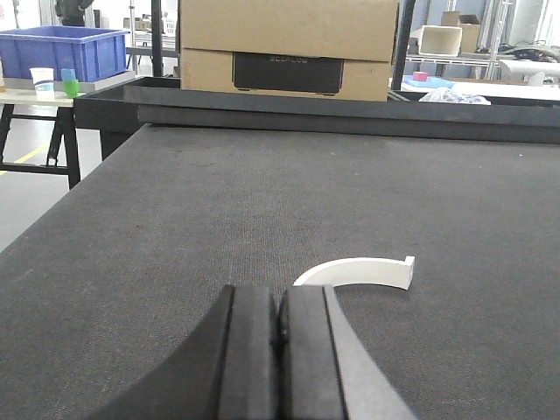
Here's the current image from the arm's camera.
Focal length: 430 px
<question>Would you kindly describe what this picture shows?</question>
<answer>A black gripper reaches over a dark tabletop with a curved white piece on it, while boxes, a blue bin and other items sit in the background.</answer>
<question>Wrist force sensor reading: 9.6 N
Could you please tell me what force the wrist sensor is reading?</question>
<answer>9.6 N</answer>
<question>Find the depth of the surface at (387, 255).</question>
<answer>0.46m</answer>
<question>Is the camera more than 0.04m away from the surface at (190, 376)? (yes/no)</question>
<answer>yes</answer>
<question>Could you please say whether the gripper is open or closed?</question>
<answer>It is closed.</answer>
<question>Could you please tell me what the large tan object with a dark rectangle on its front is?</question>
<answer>It is a cardboard box.</answer>
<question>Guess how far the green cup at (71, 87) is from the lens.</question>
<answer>1.30m</answer>
